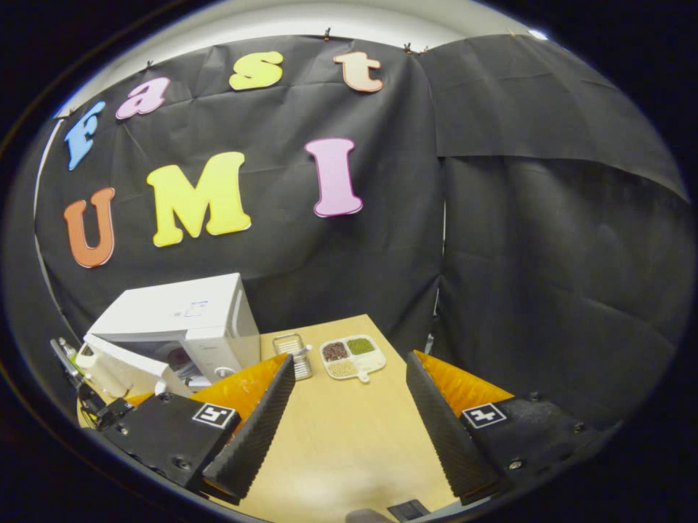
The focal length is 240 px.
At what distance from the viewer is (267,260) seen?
0.755m

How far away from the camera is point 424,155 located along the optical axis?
810 mm

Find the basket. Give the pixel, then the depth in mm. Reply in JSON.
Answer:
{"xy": [302, 369], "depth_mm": 519}

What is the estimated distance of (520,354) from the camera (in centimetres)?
58.9

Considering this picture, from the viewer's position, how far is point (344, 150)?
721 mm

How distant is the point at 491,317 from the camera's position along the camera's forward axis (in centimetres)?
73.8

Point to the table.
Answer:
(348, 443)

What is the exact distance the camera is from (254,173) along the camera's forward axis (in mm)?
663

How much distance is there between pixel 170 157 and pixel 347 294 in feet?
2.940

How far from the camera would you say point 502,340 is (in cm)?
68.6

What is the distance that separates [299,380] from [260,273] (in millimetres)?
435

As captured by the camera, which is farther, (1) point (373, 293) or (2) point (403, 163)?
(1) point (373, 293)

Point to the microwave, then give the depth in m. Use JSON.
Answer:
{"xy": [180, 326], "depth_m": 0.345}

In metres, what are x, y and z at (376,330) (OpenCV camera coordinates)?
(0.089, 0.250, 0.709)

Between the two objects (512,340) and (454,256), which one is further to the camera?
(454,256)

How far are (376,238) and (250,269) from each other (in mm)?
479

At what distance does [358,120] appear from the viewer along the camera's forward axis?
69.4 cm

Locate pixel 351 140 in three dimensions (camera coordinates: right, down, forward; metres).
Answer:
(0.011, -0.486, 0.715)

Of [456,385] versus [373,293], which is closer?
[456,385]

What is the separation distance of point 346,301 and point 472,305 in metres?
0.529
